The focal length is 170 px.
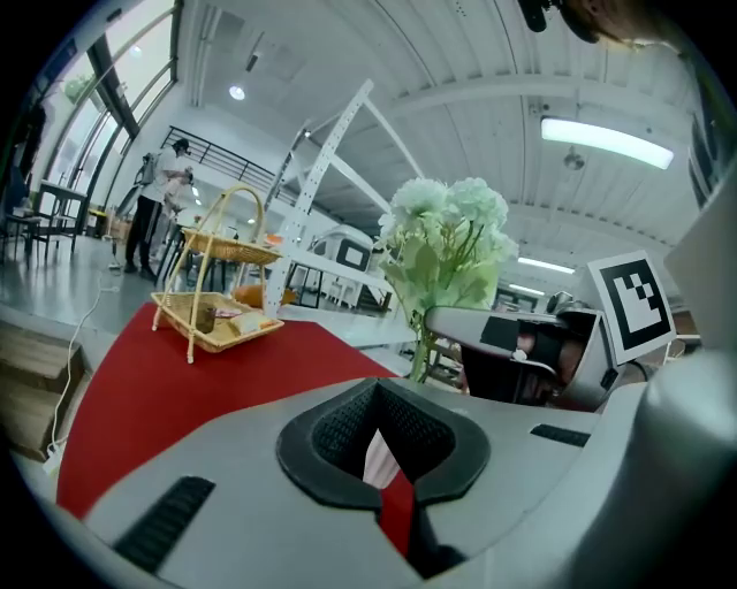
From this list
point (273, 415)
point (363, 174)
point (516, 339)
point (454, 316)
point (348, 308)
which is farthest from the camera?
point (348, 308)

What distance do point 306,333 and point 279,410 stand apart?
0.523 m

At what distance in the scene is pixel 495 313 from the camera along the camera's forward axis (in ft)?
0.344

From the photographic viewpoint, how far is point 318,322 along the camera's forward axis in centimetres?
108.2

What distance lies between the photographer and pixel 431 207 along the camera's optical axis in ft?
0.455

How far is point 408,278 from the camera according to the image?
152 mm

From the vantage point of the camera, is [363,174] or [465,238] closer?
[465,238]

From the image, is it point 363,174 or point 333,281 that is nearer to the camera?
point 363,174

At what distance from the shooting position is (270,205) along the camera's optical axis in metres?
0.934

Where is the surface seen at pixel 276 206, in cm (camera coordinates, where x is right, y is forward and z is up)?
(-286.2, 450.8, 260.7)

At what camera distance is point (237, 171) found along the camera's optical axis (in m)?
3.331

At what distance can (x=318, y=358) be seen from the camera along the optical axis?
41.2 cm

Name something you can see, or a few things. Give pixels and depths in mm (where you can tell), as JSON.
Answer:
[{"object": "person", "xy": [156, 203]}, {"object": "flowers", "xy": [448, 236], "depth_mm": 136}]

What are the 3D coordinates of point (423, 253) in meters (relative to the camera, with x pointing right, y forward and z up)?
(0.041, 0.138, 0.033)

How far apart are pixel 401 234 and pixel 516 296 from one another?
4.919 m

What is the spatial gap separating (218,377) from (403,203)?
35.1 centimetres

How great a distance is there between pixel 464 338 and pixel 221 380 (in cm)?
33.1

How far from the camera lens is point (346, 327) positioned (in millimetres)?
1248
